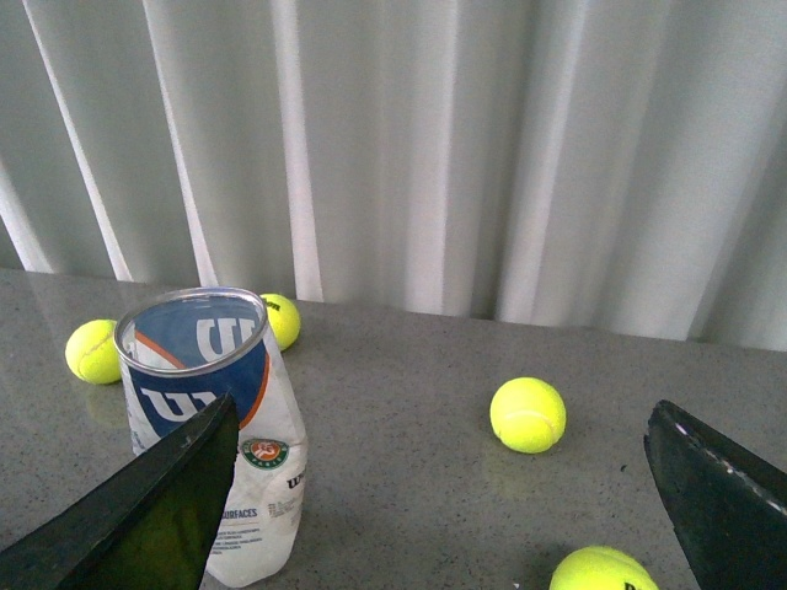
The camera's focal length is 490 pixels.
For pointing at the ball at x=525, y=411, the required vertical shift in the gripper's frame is down.
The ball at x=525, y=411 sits 35.1 cm from the gripper's fingertips.
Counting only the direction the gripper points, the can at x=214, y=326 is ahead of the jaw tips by 13.2 cm.
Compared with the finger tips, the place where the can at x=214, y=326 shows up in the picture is higher.
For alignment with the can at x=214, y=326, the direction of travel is left.
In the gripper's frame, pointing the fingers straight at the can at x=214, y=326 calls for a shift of 9.9 cm left and 6.5 cm down.
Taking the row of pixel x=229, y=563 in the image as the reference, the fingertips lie above it.
